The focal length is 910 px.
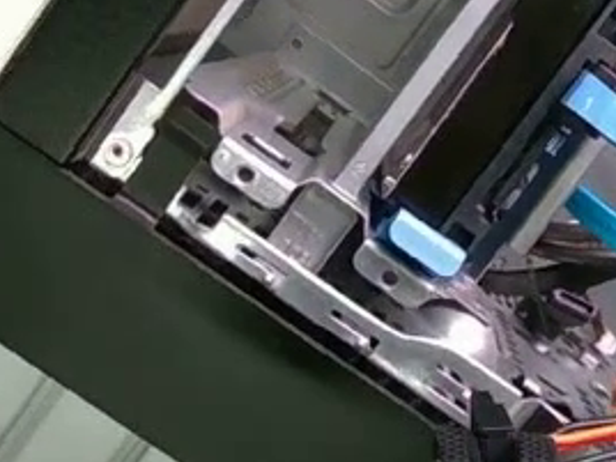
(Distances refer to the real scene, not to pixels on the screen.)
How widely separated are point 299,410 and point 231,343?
1.8cm

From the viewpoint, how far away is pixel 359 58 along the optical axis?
1.081ft

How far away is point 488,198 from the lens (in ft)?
0.617

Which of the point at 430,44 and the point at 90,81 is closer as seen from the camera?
the point at 90,81

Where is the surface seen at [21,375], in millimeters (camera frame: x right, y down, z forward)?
(-109, 54, 377)

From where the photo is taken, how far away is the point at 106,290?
0.584 feet

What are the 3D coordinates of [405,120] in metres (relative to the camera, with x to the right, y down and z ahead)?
(0.020, -0.023, 0.184)

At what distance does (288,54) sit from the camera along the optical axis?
33.0cm

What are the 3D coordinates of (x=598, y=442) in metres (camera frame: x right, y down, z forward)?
(0.052, 0.038, 0.163)

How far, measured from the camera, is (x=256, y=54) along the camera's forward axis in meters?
0.312

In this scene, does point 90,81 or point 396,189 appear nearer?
point 90,81

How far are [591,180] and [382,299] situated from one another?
0.167 m

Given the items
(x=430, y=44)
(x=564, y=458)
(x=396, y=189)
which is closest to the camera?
(x=564, y=458)

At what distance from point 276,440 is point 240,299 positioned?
0.093 feet

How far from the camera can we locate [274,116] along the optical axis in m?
0.222

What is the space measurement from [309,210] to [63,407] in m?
0.219

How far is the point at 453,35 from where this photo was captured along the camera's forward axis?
179mm

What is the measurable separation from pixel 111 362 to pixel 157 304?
0.047ft

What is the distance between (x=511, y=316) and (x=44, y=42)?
7.46 inches

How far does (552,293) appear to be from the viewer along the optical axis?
27.2cm

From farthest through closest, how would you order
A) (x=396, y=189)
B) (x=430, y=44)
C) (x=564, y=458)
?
(x=430, y=44) > (x=396, y=189) > (x=564, y=458)

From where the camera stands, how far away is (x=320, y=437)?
181 mm

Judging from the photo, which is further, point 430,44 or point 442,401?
point 430,44
